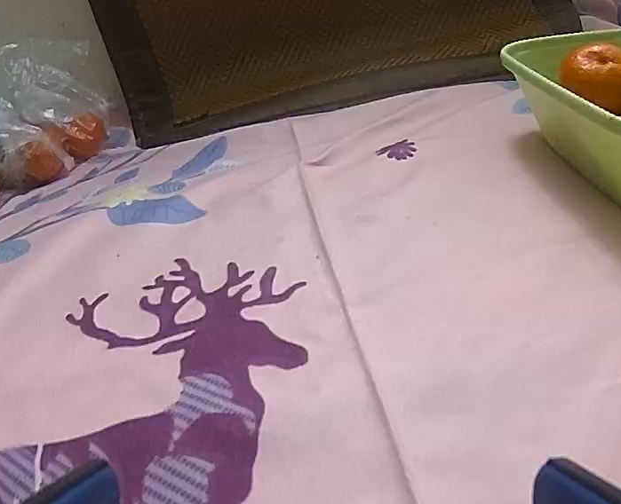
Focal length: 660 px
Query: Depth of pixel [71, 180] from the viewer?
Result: 18.1 in
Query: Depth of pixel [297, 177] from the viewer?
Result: 14.0 in
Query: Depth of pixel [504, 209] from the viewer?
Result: 11.4 in
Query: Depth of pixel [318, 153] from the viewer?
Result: 15.1 in
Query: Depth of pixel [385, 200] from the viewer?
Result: 12.4 in
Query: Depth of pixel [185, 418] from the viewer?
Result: 8.3 in
